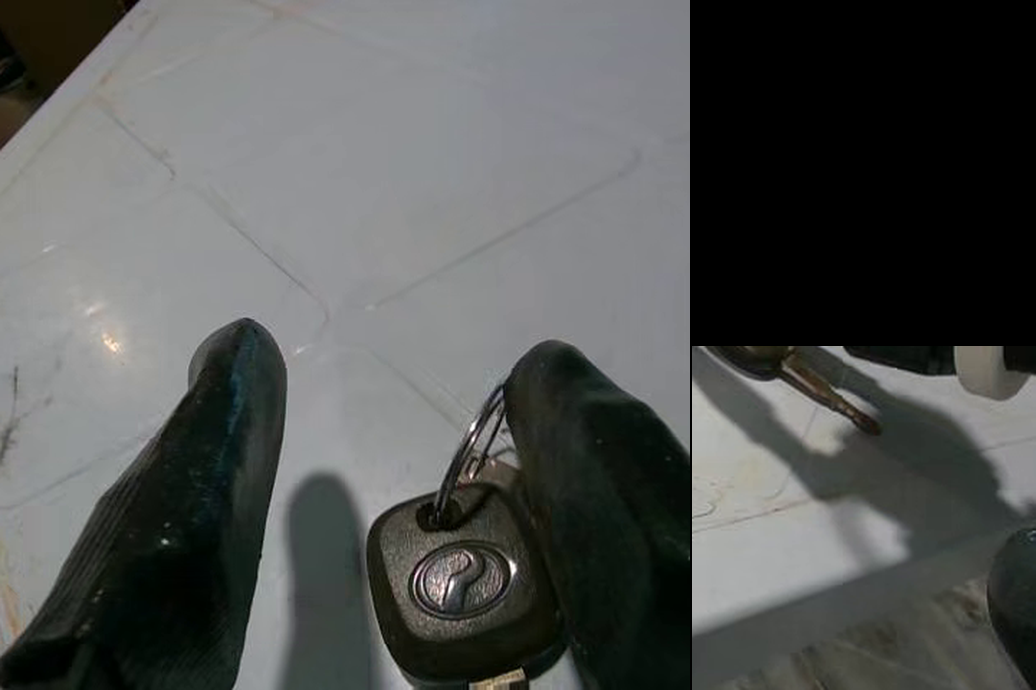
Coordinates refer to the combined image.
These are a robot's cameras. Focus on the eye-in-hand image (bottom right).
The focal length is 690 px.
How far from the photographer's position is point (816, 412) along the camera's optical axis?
0.804ft

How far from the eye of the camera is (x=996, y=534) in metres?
0.241

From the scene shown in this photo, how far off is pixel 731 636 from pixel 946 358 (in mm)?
94

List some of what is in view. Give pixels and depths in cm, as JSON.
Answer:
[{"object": "key", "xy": [758, 346], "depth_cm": 24.5}]

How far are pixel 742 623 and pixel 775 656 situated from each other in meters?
0.024

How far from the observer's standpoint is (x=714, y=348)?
0.247 metres

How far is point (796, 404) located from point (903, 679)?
878mm

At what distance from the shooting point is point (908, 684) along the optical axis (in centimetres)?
106.9

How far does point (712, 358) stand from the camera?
24.1 centimetres

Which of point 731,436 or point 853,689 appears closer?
point 731,436

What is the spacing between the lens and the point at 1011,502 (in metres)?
0.255

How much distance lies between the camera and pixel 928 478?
9.63 inches

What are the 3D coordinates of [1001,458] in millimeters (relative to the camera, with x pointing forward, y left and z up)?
(272, -50, 22)

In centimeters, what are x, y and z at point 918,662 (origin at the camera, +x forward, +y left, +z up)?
(110.6, -8.0, -22.5)

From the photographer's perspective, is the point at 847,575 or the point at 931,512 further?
the point at 931,512

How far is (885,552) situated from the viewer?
0.210 m

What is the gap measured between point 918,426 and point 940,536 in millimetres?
57

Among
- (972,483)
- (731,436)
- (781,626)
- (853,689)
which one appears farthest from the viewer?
(853,689)
